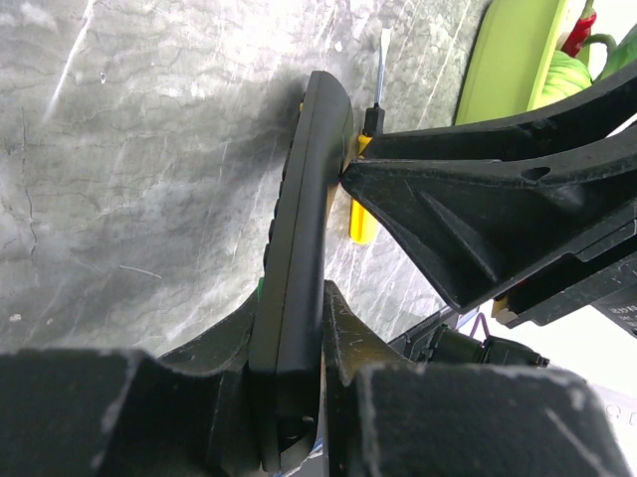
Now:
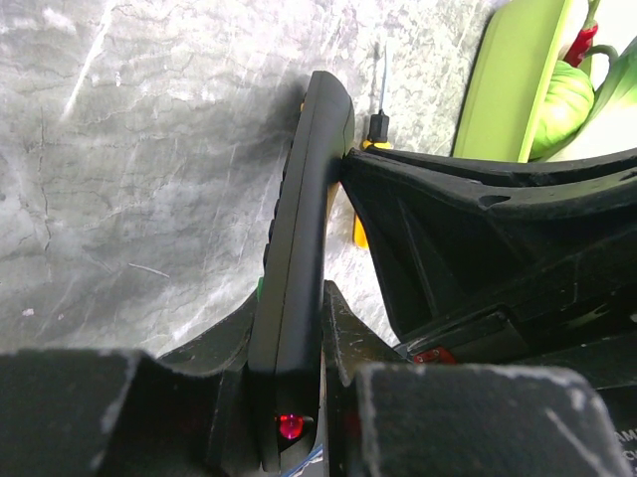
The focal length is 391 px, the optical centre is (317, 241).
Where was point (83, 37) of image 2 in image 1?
[64, 32]
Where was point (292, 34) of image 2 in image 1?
[284, 26]
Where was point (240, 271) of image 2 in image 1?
[234, 270]
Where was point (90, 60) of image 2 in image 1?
[72, 56]
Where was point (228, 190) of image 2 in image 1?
[220, 188]
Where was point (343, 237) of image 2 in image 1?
[339, 232]
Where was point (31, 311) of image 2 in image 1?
[18, 316]
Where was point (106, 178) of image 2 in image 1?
[93, 179]
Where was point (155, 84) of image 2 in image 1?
[142, 81]
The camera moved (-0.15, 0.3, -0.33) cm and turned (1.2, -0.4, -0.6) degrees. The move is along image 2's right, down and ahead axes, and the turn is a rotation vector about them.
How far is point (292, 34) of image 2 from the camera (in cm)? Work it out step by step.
In image 1: (284, 26)
Lens distortion: small
With the camera's turn undone = (284, 26) rotated by (-1.2, 0.4, 0.6) degrees = (289, 36)
Shift in x = 289 − 292 = -3 px, too small to triangulate
Depth ≈ 20.0 cm
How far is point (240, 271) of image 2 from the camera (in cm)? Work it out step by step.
In image 1: (234, 270)
Lens distortion: small
With the camera's turn undone = (234, 270) rotated by (-1.2, 0.4, 0.6) degrees = (236, 277)
Shift in y = 277 − 271 = 6 px, too small to triangulate
Depth ≈ 21.8 cm
